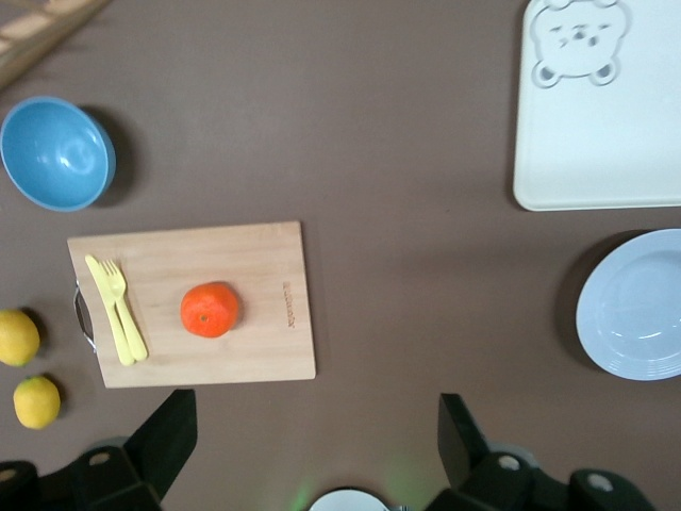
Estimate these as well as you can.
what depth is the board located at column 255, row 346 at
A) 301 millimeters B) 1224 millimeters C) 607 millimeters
C
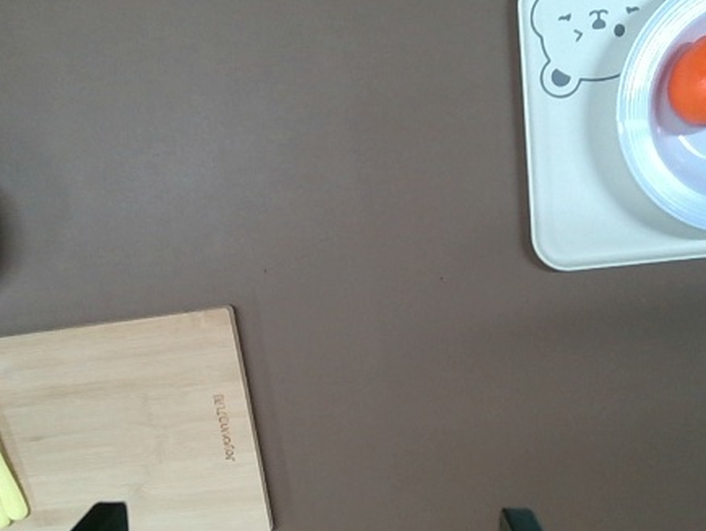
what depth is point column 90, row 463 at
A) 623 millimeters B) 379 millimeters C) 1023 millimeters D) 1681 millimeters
A
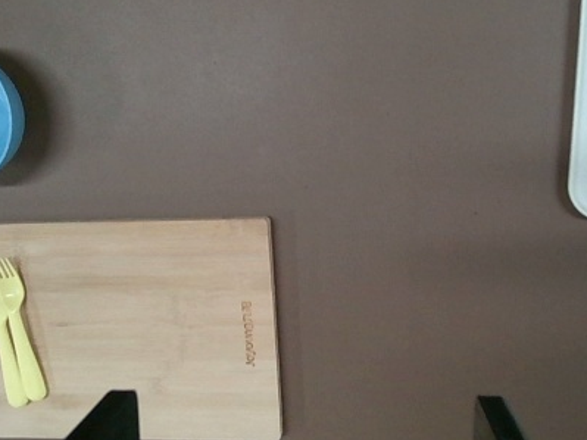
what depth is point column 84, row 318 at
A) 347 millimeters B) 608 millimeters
B
